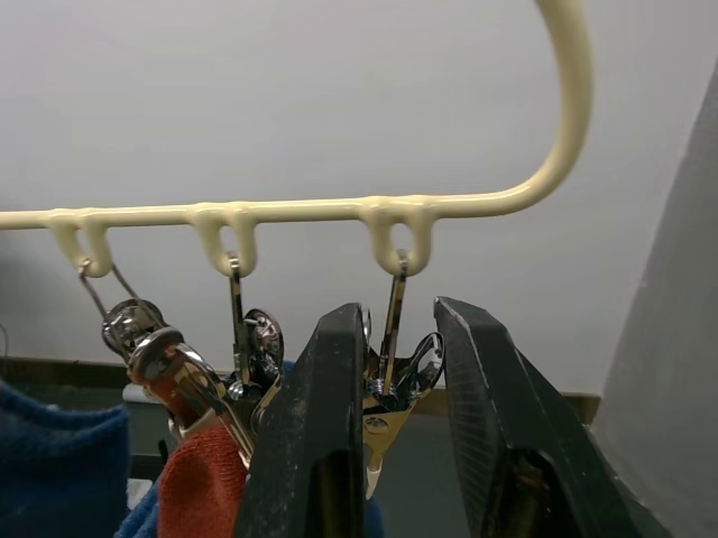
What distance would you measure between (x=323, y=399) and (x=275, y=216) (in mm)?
77

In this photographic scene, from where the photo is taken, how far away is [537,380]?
70mm

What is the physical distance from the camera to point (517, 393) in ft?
0.22

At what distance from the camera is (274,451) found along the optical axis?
0.06 m

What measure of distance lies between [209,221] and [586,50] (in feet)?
0.35

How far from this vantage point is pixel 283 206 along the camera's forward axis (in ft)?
0.43

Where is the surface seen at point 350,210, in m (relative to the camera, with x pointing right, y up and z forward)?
(-0.003, 0.017, 0.131)

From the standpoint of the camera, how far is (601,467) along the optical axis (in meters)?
0.06

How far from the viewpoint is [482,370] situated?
0.07 m

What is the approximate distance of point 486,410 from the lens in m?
0.07

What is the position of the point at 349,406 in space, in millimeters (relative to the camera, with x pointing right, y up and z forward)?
(-1, -21, 66)

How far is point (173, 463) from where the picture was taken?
12.8 centimetres

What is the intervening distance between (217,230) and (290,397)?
78 millimetres

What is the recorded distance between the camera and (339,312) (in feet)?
0.32

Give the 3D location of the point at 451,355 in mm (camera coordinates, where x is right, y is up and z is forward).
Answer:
(19, -18, 88)
